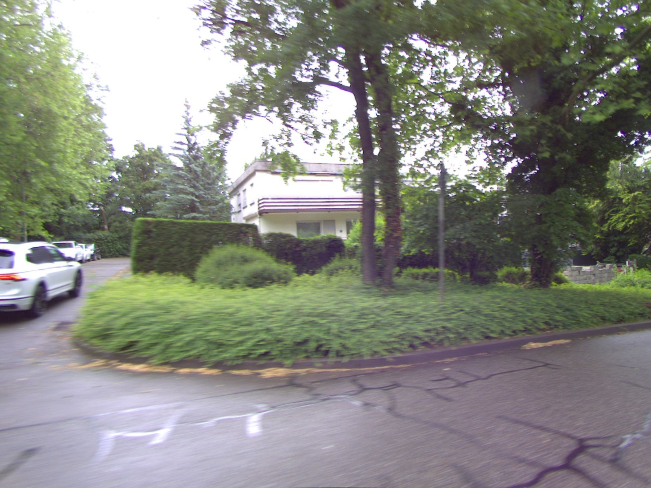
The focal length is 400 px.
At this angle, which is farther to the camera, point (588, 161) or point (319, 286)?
point (588, 161)

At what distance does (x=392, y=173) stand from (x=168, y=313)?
219 inches

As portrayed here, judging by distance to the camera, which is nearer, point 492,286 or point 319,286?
point 319,286

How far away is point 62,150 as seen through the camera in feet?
84.6

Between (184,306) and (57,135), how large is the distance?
23821mm

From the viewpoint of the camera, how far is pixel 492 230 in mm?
10593

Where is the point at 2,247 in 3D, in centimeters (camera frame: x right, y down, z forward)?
(-677, 8, 868)

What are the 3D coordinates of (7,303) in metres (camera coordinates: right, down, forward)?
(-6.45, 1.17, 8.38)

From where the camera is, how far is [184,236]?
1338cm

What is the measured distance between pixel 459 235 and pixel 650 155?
1942cm

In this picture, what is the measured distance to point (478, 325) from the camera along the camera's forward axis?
23.0 ft

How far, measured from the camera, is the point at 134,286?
29.7 ft

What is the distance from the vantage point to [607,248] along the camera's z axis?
2404cm

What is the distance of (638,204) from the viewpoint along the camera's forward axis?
2261 centimetres

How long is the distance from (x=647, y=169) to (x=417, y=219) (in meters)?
23.2

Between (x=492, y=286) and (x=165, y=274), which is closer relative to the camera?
(x=492, y=286)

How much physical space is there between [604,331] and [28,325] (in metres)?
12.2

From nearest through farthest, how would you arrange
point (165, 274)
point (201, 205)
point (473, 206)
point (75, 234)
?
point (165, 274), point (473, 206), point (201, 205), point (75, 234)

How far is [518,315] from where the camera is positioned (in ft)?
25.3

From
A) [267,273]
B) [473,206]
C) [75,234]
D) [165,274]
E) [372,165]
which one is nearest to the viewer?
[372,165]

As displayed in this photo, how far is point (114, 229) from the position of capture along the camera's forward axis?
5329 cm

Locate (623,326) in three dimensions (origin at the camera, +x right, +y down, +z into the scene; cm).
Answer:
(687, 183, 896)

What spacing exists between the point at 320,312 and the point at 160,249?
28.3 ft
